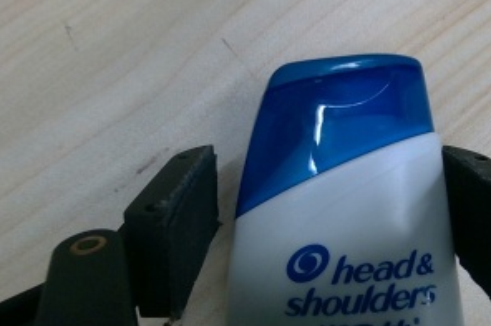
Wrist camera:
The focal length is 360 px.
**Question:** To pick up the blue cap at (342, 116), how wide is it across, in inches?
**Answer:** 1.1 in

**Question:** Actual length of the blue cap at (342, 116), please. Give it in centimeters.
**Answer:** 4.6 cm

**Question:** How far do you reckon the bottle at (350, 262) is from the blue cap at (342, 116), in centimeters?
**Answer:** 3.2 cm

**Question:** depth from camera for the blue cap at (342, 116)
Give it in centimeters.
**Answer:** 8.3 cm

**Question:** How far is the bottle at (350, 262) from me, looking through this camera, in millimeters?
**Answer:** 77 mm

